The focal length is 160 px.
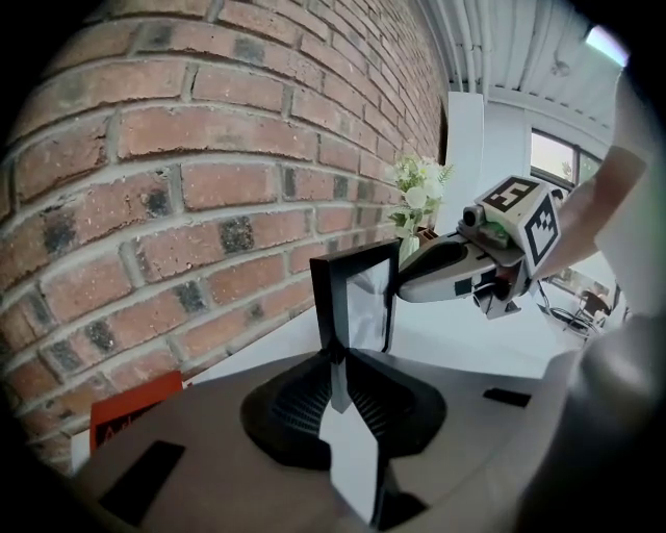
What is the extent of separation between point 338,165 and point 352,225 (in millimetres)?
133

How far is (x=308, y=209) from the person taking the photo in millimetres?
237

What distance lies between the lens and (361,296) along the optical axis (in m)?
0.114

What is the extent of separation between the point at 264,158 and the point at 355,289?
0.184m

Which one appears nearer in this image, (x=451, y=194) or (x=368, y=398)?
(x=368, y=398)

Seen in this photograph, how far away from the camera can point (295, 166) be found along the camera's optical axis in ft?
0.626

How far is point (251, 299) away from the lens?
8.10 inches

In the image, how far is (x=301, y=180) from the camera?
0.681ft

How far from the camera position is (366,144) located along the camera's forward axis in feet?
0.946

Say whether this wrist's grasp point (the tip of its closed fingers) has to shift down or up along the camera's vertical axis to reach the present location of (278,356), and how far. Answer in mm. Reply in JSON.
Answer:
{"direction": "down", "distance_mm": 77}

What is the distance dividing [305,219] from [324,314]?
7.09 inches

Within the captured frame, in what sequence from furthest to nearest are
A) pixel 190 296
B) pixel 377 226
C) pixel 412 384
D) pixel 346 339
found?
pixel 377 226, pixel 190 296, pixel 346 339, pixel 412 384

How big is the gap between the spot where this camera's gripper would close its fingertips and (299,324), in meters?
0.185

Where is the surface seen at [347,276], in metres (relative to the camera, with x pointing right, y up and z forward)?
(0.007, -0.005, 0.101)

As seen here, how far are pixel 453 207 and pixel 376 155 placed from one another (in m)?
1.006

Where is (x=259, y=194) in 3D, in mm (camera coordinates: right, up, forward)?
(-94, 91, 169)

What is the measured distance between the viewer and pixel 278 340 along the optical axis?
23.4 cm

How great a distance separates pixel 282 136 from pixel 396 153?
1.327 feet

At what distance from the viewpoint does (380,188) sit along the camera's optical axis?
0.392m

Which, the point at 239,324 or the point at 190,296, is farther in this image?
the point at 239,324

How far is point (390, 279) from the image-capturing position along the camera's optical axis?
0.471ft

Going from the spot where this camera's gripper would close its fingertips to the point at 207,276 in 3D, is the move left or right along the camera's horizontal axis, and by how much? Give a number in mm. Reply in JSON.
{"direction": "left", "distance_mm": 156}

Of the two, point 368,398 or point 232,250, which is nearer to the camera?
point 368,398

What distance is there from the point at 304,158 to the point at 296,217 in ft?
0.285

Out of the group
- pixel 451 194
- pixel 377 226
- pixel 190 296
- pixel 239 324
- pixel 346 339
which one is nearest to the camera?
pixel 346 339

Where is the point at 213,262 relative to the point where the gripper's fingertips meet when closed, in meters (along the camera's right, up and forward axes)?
(-0.148, 0.060, 0.043)

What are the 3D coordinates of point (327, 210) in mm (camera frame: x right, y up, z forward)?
(-16, 104, 269)
